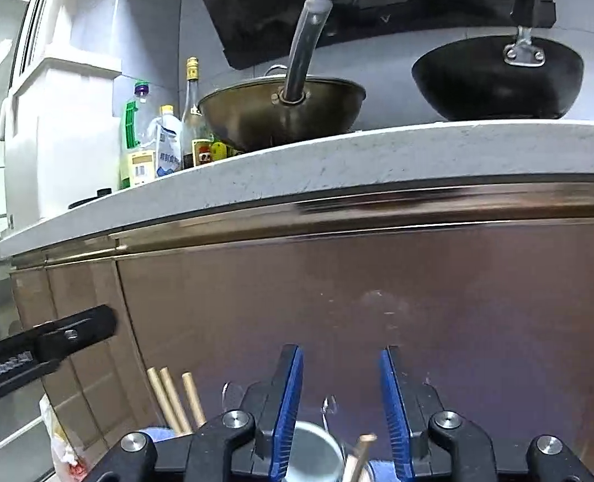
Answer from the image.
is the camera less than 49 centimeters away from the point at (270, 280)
yes
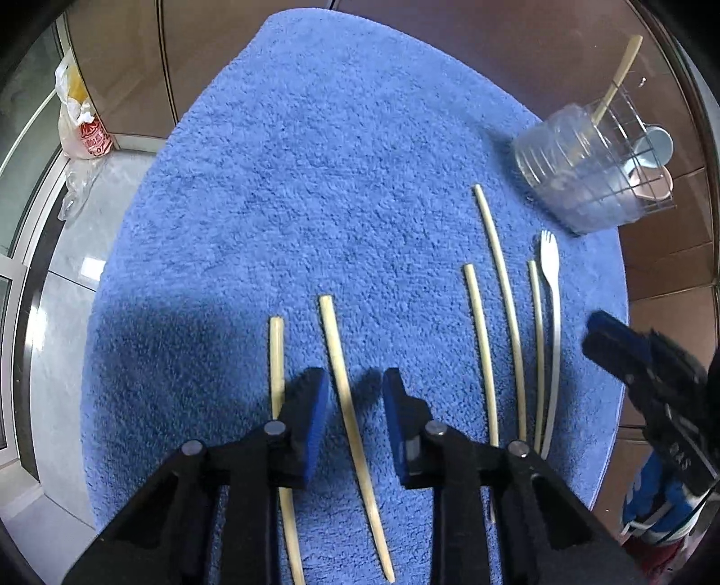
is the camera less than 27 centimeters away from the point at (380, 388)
yes
